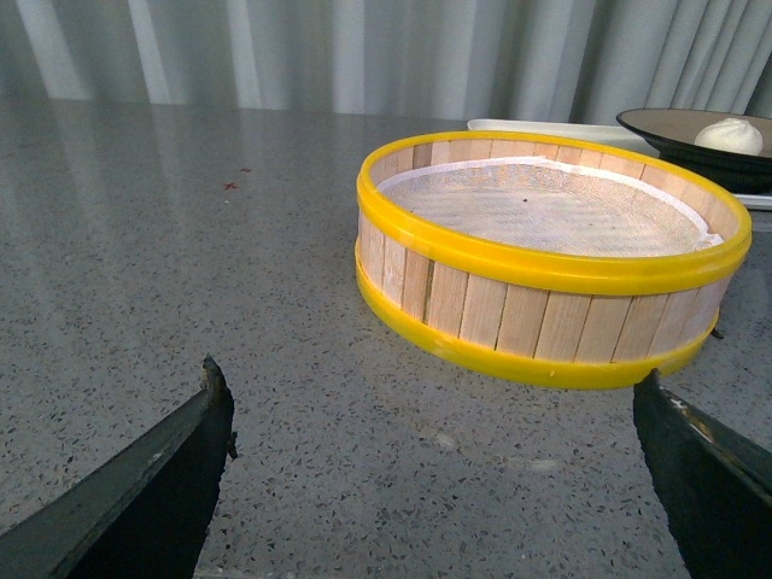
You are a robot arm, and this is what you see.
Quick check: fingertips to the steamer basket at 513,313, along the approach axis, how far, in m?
0.101 meters
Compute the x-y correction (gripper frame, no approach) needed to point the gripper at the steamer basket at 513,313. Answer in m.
0.047 meters right, 0.042 meters down
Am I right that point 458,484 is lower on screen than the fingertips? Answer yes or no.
Yes
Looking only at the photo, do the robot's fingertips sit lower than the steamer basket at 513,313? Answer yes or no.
Yes
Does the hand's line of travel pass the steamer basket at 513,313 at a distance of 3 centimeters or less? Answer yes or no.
No
